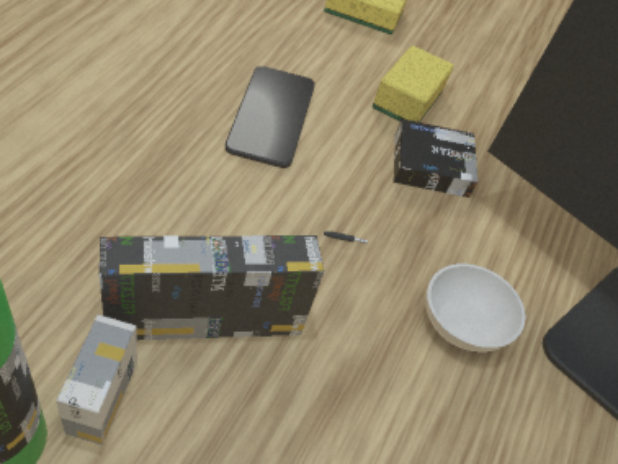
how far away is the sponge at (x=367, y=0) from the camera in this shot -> about 89.0 cm
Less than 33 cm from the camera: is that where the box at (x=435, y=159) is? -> no
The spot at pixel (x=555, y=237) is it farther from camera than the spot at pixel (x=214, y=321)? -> yes
